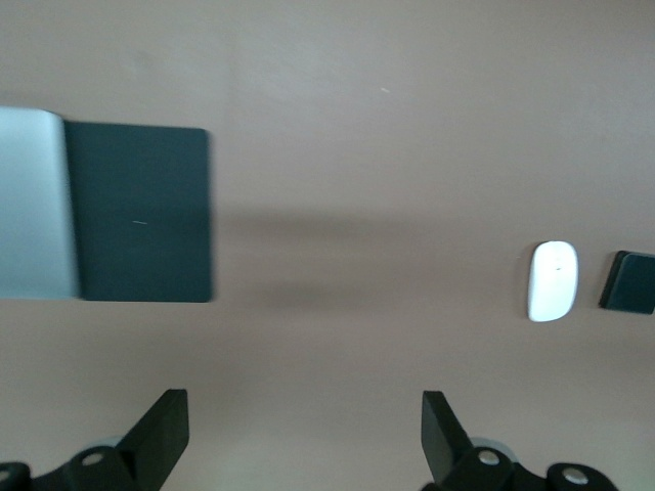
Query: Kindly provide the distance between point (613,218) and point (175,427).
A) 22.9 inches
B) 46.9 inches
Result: A)
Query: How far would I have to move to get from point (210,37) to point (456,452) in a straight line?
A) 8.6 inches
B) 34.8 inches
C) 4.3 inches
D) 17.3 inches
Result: D)
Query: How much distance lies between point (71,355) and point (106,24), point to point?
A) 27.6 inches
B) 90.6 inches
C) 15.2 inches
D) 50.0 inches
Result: C)
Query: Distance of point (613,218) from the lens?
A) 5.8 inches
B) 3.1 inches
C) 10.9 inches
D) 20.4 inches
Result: D)
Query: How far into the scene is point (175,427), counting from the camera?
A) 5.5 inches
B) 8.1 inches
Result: A)
